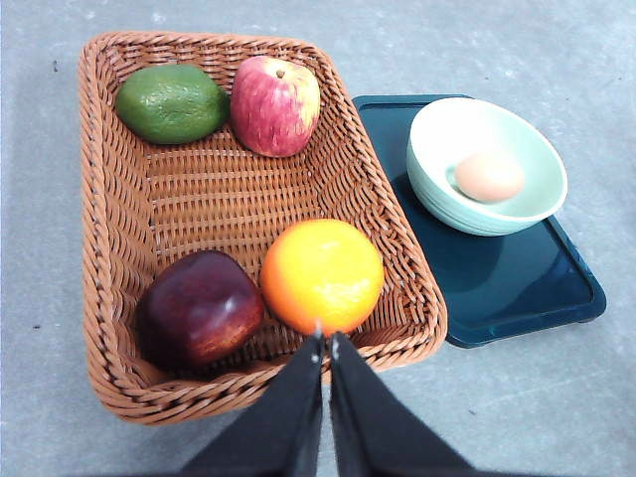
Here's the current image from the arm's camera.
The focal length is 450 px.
For the dark red fruit @ (198, 308), the width is 2.8 in.
The estimated width of the red-yellow apple is 2.6 in.
Seen from the camera, the tray lies at a depth of 14.9 in.
The bowl measures 5.4 in across.
Measured from the camera, the closer of the dark red fruit @ (198, 308) and the red-yellow apple is the dark red fruit.
